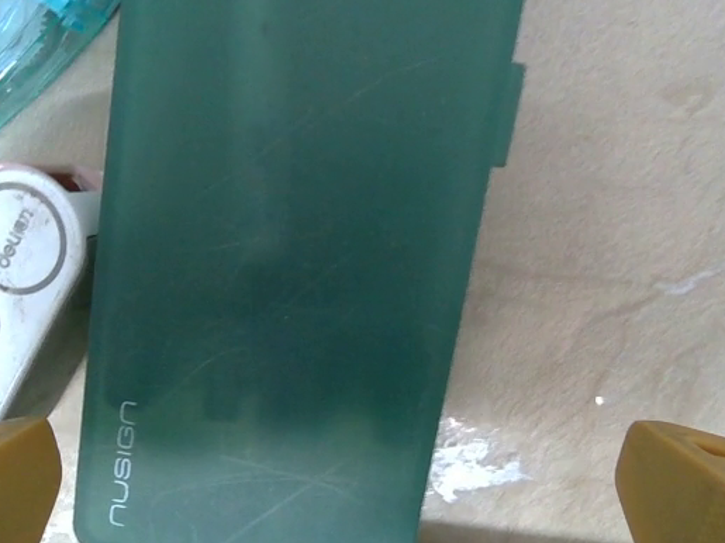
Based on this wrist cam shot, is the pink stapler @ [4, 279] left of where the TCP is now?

yep

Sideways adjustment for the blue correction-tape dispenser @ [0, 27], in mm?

Probably 67 mm left.

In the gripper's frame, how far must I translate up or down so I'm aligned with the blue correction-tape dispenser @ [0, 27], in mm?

You'd move 62 mm up.

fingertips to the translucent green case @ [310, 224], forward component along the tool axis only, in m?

Around 0.022 m forward.

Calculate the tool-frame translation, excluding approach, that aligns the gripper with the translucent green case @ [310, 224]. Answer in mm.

The gripper should go 5 mm left and 31 mm up.

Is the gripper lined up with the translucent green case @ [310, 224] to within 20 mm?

nope

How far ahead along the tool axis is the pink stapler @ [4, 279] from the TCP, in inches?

Approx. 0.8 in.

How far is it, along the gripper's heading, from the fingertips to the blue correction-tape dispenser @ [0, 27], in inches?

It's 1.9 in.

